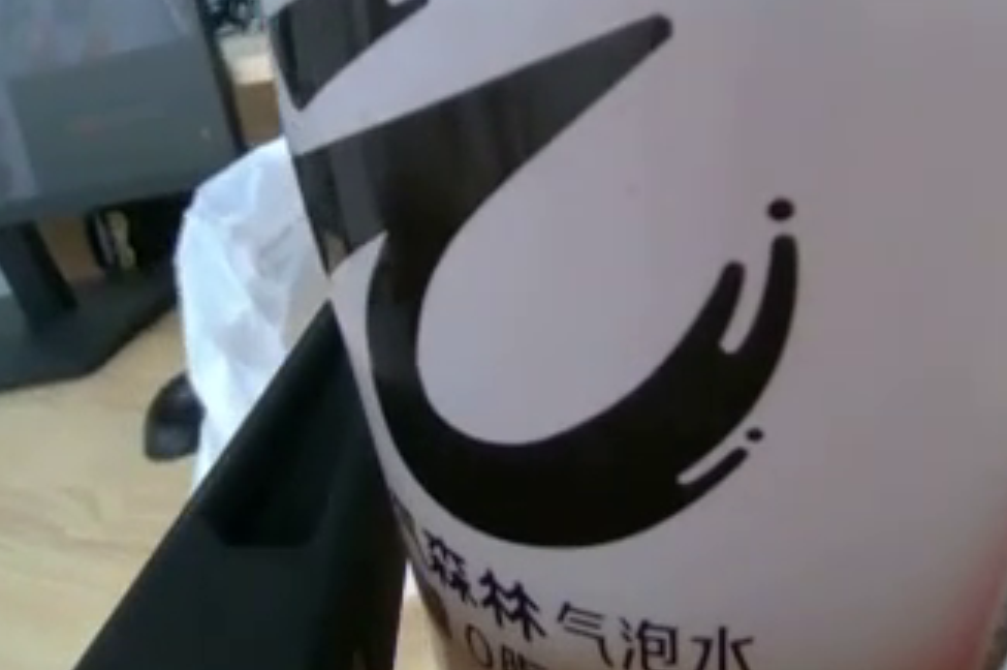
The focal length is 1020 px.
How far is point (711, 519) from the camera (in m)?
0.072
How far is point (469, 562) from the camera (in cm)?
8.1
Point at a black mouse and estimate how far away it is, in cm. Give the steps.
Location: (162, 429)
Edge pixels: (167, 459), (181, 374)
Size in pixels = sqrt((181 - 167)**2 + (459 - 374)**2) = 86 px
Physical size ~ 5.1 cm
Distance = focal length * physical size / size in pixels = 1020 * 5.1 / 86 = 60.5 cm
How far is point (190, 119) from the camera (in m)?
0.731
